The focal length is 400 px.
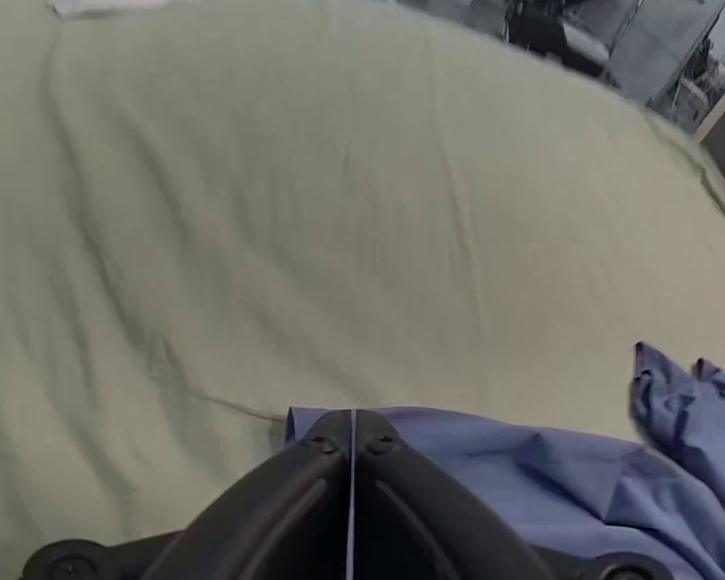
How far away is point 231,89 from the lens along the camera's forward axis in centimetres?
34.2

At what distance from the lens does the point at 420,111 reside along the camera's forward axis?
1.348 ft

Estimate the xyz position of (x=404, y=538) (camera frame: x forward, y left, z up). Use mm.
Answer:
(75, -9, -53)

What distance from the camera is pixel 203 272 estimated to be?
0.759 ft

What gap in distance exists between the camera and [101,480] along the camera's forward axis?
0.504 ft

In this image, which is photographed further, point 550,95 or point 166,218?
point 550,95

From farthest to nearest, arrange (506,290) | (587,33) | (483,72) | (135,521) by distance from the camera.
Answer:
(587,33) > (483,72) > (506,290) > (135,521)

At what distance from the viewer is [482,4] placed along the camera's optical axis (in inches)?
105.77

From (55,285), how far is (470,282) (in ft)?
0.92

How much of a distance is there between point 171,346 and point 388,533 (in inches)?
6.48

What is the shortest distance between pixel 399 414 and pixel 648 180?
0.59m

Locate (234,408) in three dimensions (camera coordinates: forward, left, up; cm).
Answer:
(19.5, 6.5, -6.2)

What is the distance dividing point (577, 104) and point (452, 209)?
496mm

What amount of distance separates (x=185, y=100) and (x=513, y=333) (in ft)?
1.12

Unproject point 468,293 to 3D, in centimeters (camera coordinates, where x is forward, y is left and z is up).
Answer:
(28.4, -7.7, -0.3)

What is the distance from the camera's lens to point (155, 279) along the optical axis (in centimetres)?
21.8

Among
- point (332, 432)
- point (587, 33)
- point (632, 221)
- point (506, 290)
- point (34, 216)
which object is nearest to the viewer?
point (332, 432)

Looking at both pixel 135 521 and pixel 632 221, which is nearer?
pixel 135 521

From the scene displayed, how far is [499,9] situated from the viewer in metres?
2.74

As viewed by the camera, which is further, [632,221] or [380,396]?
[632,221]

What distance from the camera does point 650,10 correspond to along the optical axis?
6.455 ft

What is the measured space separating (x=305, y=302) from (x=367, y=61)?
14.46 inches

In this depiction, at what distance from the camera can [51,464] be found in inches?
5.79
